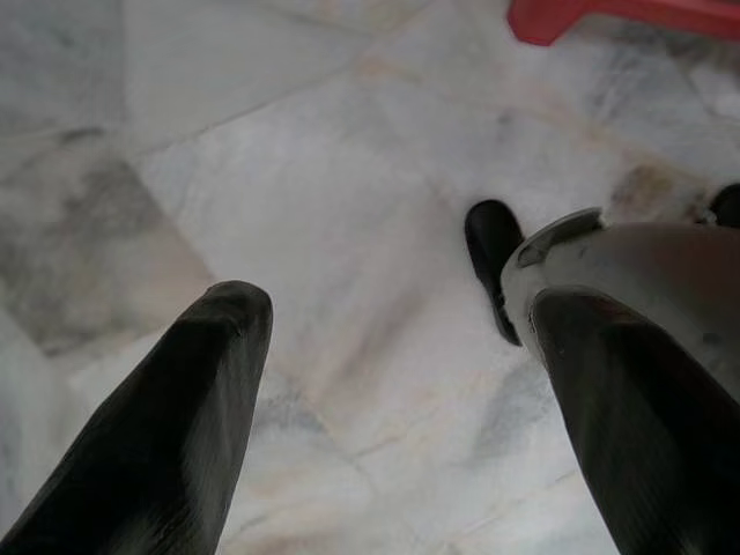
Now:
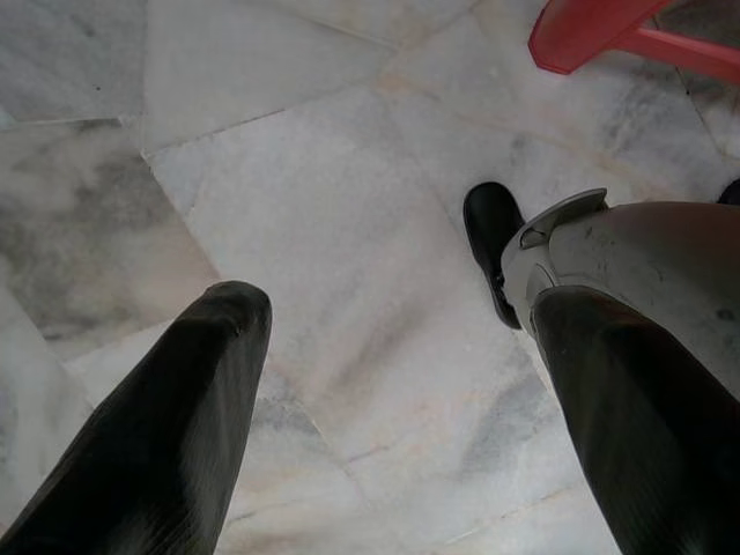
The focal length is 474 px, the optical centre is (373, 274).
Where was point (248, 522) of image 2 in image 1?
[260, 526]
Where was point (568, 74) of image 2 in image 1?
[549, 45]
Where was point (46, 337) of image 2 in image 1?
[45, 352]
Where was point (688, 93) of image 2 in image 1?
[671, 55]
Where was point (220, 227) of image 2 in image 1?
[211, 228]
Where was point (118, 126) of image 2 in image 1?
[102, 134]
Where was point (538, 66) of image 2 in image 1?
[519, 40]
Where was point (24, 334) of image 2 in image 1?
[23, 352]
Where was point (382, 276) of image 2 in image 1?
[377, 265]
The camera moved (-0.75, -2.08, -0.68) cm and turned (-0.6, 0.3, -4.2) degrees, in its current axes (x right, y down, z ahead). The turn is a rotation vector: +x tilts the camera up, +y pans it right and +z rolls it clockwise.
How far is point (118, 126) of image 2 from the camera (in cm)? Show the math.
In image 1: (102, 134)
Lens distortion: small
Without the rotation = (102, 134) rotated by (0.6, -0.3, 4.2) degrees = (109, 108)
Parallax in y = 108 - 126 = -18 px
Pixels from centre = 108 - 274 = -166 px
Depth = (focal length · move down - pixels from centre · move ahead) / parallax = (474 · (-2.08) - (-166) · (-0.68)) / (-18) = (-985.92 - 112.88) / (-18) = -1098.8 / (-18) = 61.0 cm
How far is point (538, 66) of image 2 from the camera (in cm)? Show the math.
In image 1: (519, 40)
Lens distortion: small
Without the rotation = (519, 40) rotated by (0.6, -0.3, 4.2) degrees = (534, 46)
Parallax in y = 46 - 66 = -20 px
Pixels from centre = 46 - 274 = -228 px
Depth = (focal length · move down - pixels from centre · move ahead) / parallax = (474 · (-2.08) - (-228) · (-0.68)) / (-20) = (-985.92 - 155.04) / (-20) = -1140.96 / (-20) = 57.0 cm
